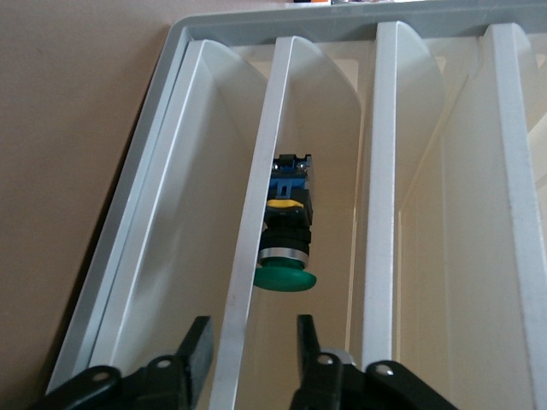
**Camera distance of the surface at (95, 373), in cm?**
10.6 centimeters

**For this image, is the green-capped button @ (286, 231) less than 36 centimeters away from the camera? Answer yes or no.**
Yes

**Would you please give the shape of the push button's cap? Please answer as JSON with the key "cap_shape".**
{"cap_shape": "round, mushroom-like"}

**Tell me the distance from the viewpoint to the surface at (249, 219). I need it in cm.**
17.9 centimeters

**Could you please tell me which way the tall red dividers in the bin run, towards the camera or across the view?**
Towards the camera, but they're white.

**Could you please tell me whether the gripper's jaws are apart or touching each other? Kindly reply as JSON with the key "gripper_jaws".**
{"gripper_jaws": "apart"}

